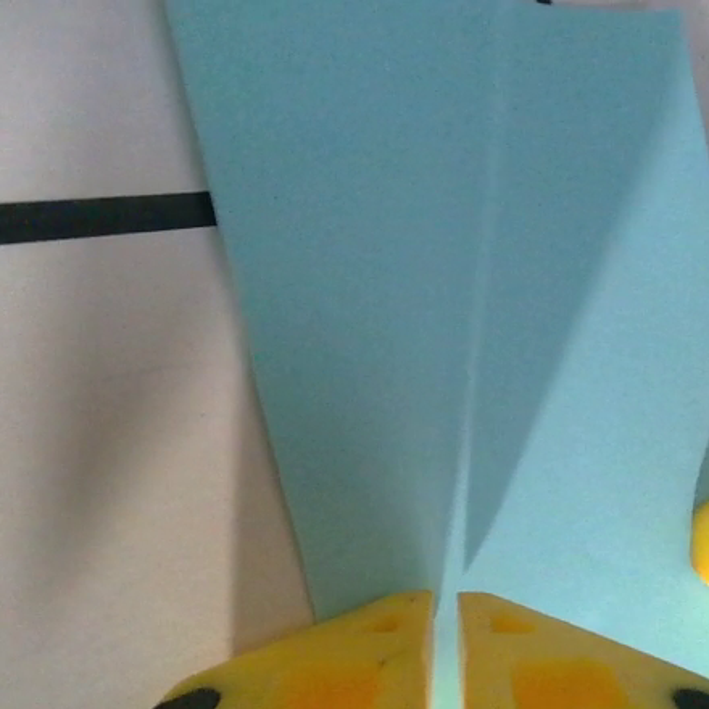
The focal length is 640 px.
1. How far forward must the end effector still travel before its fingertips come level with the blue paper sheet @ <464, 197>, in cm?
3.2
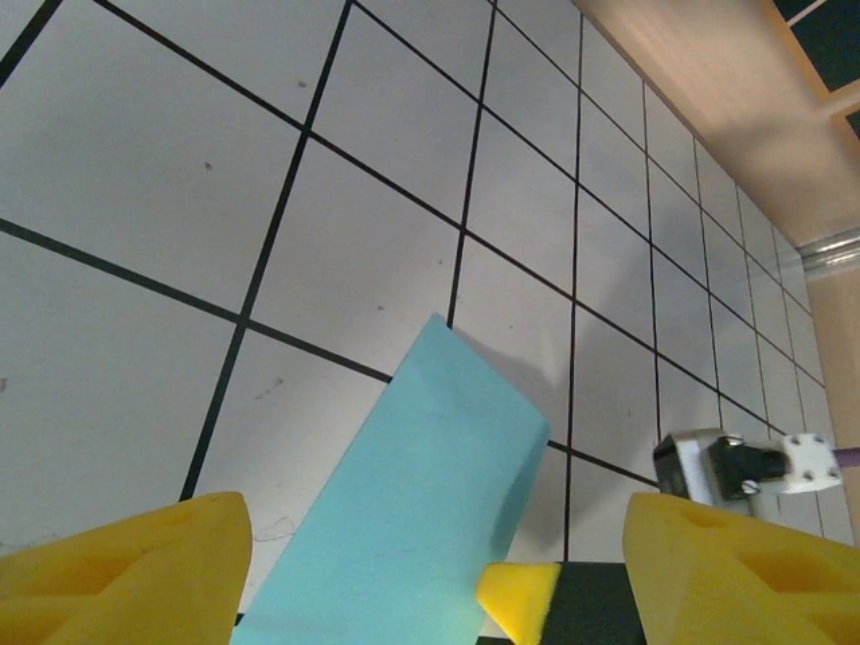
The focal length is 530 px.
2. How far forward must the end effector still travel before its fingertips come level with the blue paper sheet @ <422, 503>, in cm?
10.6
